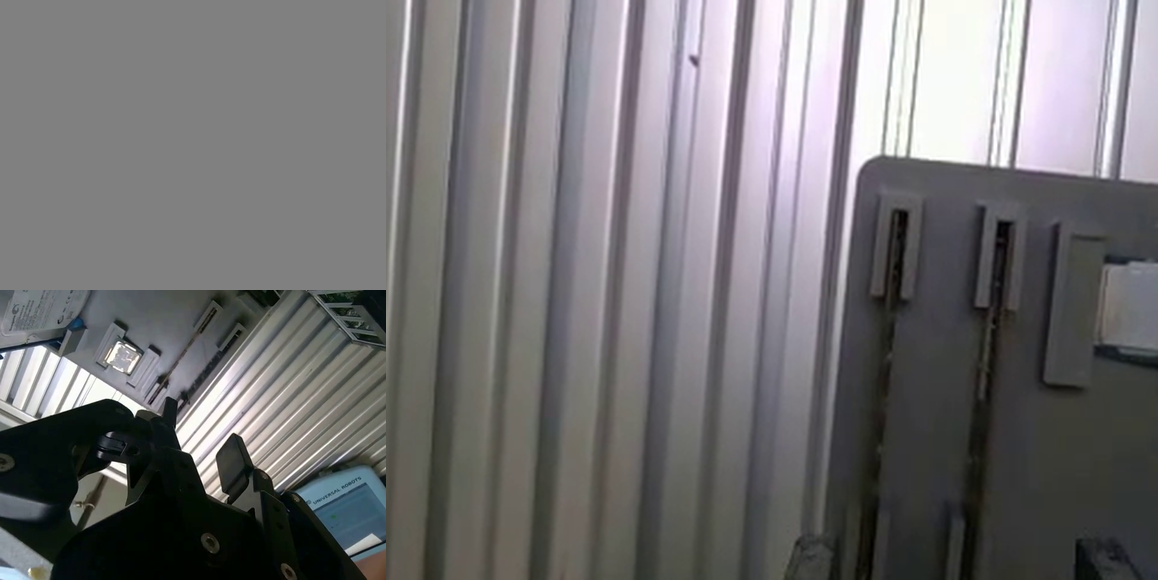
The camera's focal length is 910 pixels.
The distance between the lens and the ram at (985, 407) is 321 mm.
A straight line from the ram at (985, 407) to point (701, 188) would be 131 mm long.
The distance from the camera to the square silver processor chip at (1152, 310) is 306 mm.
